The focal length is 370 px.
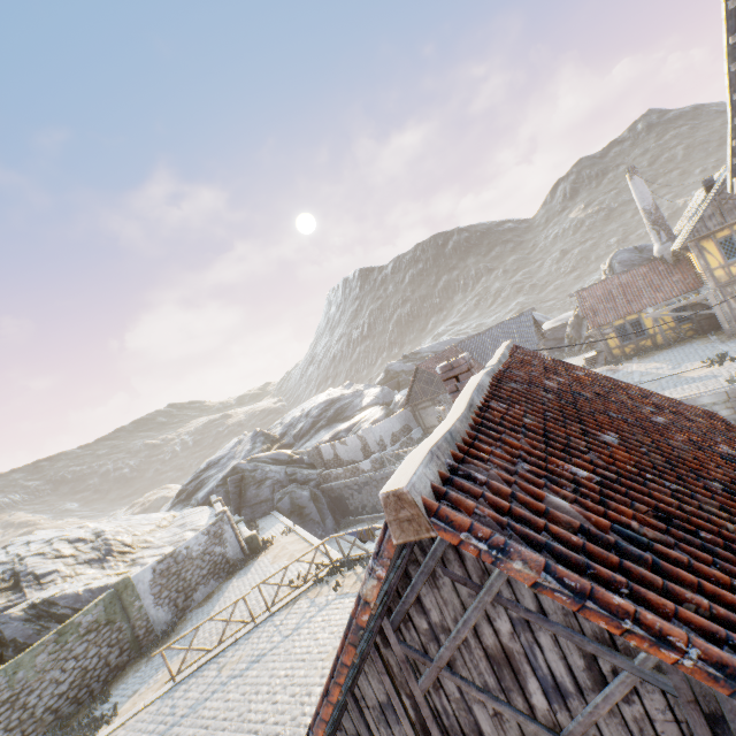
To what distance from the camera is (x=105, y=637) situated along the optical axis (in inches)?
595

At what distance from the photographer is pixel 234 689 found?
35.8ft

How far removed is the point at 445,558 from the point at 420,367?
26874mm

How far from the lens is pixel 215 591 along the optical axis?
1891cm

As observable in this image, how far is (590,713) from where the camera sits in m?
2.58

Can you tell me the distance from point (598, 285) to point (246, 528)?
3110cm

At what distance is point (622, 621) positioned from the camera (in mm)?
1777

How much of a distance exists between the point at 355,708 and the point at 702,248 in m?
27.5

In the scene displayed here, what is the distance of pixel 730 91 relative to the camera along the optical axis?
18.9ft

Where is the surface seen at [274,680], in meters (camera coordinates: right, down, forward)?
(-2.68, 8.92, 10.52)

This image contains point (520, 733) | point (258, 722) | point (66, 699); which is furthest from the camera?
point (66, 699)

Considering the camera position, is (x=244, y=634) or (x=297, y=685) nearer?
(x=297, y=685)

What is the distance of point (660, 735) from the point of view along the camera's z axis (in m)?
2.44

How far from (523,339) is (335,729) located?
97.8 ft

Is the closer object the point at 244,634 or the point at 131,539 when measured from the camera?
the point at 244,634

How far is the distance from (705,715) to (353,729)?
2983 mm

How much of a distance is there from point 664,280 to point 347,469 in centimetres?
2617

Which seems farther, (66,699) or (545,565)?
(66,699)

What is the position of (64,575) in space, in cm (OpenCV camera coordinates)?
(-1662, 1139, 2019)

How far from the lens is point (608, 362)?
87.7 feet

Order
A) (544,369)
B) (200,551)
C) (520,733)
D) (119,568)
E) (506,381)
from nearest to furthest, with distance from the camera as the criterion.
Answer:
(520,733)
(506,381)
(544,369)
(200,551)
(119,568)

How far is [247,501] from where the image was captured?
30.9m

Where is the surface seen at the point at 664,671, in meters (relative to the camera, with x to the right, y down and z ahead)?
(1.89, 1.93, 2.35)
